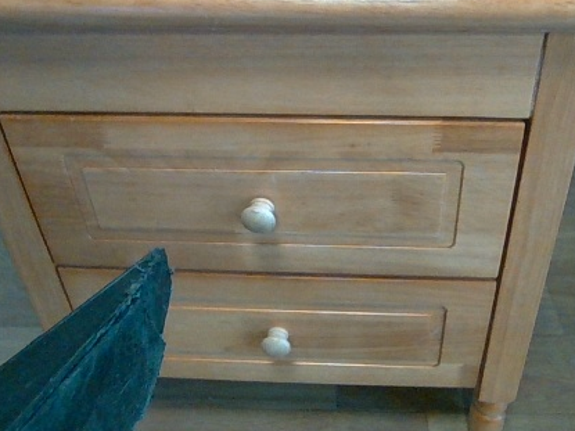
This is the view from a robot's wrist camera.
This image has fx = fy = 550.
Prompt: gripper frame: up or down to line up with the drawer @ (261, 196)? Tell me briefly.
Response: Shift down.

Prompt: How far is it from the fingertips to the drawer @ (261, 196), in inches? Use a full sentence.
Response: The distance separating the drawer @ (261, 196) from the fingertips is 13 in.

